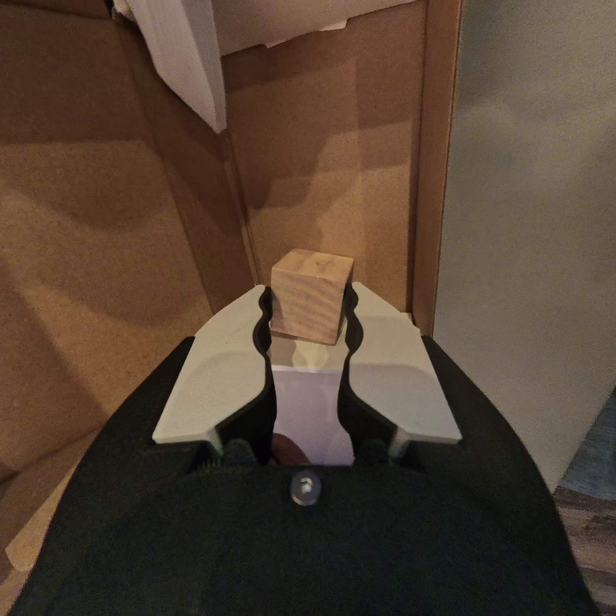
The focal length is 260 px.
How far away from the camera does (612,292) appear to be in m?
0.138

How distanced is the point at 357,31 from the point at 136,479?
0.574 ft

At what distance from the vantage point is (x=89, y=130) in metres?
0.086

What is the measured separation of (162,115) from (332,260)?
9.9 centimetres

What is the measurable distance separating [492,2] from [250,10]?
94mm

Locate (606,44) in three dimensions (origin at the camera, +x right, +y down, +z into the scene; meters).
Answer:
(0.114, -0.101, 0.099)

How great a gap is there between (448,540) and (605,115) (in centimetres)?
16.9

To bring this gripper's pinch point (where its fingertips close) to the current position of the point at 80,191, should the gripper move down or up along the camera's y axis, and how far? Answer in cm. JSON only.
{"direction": "up", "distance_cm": 3.0}

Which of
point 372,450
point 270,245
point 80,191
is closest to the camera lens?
point 372,450

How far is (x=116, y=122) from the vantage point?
9.0cm

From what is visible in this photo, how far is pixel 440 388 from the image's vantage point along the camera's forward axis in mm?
73

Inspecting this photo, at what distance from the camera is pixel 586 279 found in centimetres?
13.8

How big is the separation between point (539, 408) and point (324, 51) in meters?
0.251

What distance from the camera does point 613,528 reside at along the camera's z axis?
1.202 metres

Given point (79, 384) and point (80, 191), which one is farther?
point (79, 384)

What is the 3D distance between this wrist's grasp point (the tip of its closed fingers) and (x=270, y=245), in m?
0.046

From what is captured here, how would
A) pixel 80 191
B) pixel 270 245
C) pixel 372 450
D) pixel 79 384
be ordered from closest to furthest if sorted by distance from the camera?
pixel 372 450
pixel 80 191
pixel 79 384
pixel 270 245

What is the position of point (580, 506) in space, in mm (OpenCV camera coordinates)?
(1250, 909, 1186)

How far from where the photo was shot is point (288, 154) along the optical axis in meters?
0.141

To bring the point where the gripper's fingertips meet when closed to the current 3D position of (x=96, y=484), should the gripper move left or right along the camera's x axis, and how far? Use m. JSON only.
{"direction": "left", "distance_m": 0.043}

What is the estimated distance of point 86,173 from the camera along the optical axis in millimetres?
89

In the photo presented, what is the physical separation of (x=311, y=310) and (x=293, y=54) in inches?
4.73

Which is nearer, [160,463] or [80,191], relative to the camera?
[160,463]

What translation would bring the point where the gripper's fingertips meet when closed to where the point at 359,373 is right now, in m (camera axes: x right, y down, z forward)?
(0.015, 0.030, -0.065)

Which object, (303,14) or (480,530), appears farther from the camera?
(303,14)

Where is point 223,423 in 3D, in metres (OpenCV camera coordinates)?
(-0.021, 0.029, 0.064)

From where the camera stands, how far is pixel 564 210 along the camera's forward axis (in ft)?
0.414
